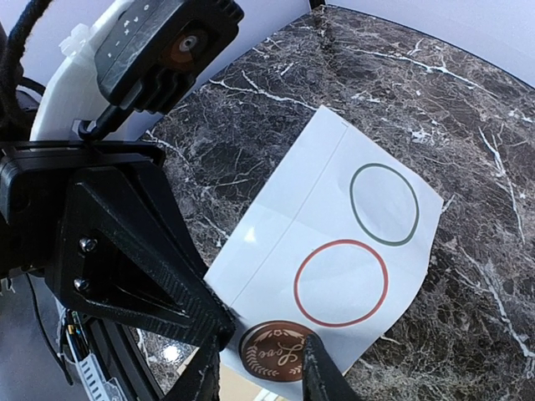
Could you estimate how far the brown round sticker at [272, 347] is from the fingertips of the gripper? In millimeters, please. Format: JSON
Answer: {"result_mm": 4}
